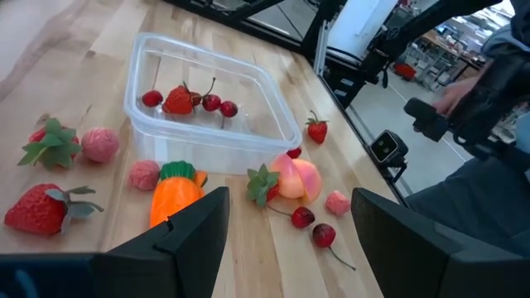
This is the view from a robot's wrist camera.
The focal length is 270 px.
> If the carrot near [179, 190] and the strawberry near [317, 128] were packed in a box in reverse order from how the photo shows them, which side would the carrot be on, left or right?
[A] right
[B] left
A
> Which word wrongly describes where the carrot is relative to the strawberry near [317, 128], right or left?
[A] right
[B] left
A
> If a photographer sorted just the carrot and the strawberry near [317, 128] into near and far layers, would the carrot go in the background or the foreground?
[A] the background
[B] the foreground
B
